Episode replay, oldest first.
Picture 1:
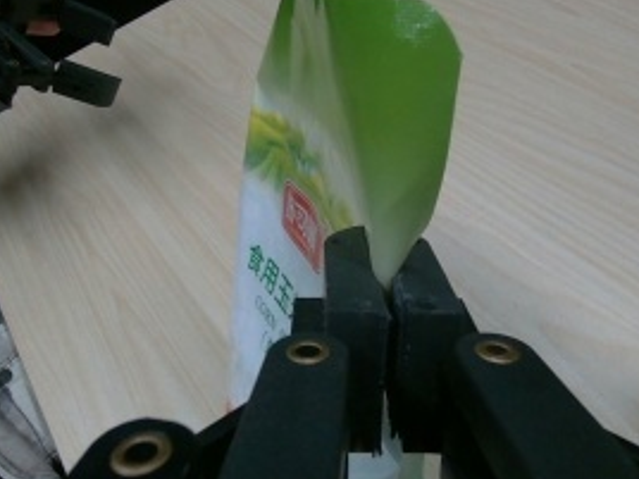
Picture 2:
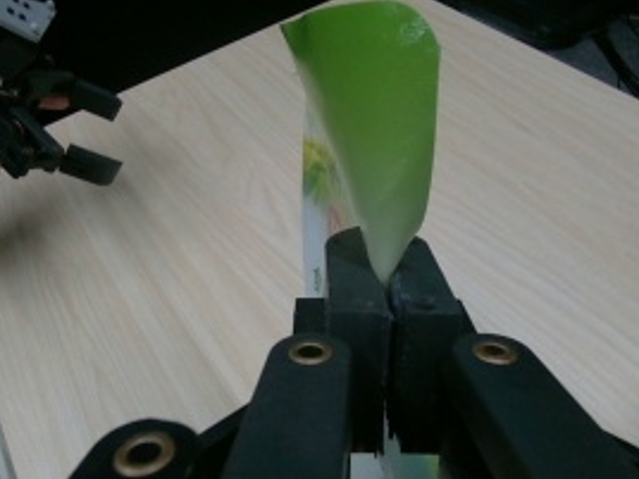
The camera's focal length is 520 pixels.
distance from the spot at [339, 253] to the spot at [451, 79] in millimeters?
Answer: 498
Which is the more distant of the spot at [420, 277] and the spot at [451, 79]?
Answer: spot at [451, 79]
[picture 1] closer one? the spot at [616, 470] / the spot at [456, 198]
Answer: spot at [616, 470]
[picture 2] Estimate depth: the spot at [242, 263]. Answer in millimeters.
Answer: 416
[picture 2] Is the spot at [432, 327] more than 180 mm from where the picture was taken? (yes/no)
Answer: no
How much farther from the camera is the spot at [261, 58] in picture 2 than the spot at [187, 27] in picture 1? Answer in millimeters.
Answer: 80
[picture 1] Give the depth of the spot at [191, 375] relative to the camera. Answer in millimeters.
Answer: 296
